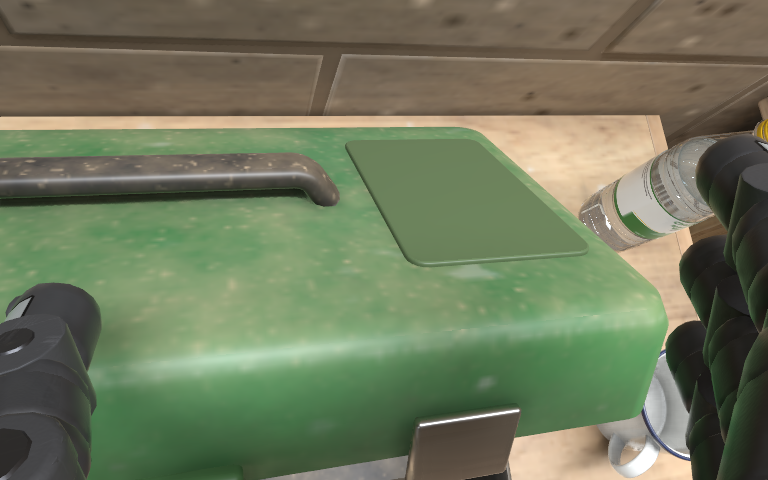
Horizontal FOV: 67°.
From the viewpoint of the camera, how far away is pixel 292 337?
0.182 meters

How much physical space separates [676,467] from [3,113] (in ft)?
2.149

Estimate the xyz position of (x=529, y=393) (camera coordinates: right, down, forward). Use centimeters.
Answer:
(5.3, 5.6, 21.3)

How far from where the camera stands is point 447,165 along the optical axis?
305 mm

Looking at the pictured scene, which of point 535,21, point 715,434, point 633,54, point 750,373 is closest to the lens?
point 750,373

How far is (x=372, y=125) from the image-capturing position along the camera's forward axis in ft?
1.805

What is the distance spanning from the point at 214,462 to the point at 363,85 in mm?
377

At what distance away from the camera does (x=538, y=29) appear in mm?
454

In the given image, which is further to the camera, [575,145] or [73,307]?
[575,145]

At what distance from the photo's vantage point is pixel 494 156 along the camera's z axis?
1.074 feet

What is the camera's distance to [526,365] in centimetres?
20.5

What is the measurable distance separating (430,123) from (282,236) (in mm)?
363

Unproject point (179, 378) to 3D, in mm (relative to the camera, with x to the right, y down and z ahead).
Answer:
(-60, 41, 172)

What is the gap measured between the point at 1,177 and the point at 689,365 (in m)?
0.233

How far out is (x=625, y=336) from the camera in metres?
0.213

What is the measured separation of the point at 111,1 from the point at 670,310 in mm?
544

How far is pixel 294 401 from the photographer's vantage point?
0.185 meters

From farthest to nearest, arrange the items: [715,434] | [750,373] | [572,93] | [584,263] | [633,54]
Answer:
[572,93]
[633,54]
[584,263]
[715,434]
[750,373]

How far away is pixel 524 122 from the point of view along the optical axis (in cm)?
59.3

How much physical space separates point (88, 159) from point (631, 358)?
224mm

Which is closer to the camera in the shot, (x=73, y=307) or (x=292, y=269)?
(x=73, y=307)

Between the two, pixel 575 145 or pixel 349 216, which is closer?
pixel 349 216

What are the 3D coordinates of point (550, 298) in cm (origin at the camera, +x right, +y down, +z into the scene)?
(6.0, 2.1, 20.9)
